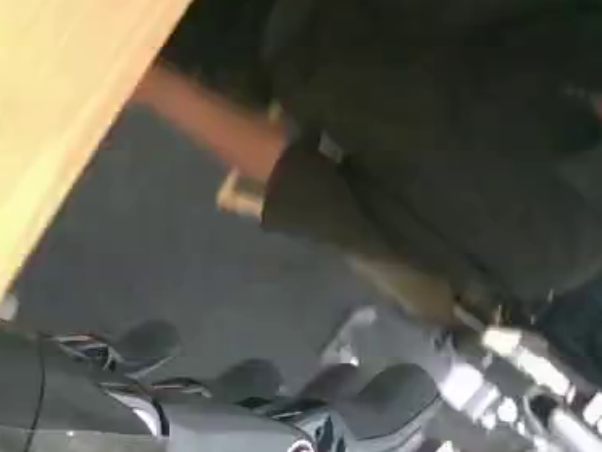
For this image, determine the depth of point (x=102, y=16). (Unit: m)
0.501
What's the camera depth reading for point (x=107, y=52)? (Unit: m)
0.523
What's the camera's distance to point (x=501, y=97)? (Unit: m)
0.548
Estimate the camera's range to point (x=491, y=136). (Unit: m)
0.557
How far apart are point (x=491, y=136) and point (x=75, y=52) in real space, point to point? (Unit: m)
0.326
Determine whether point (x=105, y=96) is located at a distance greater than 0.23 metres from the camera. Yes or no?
Yes
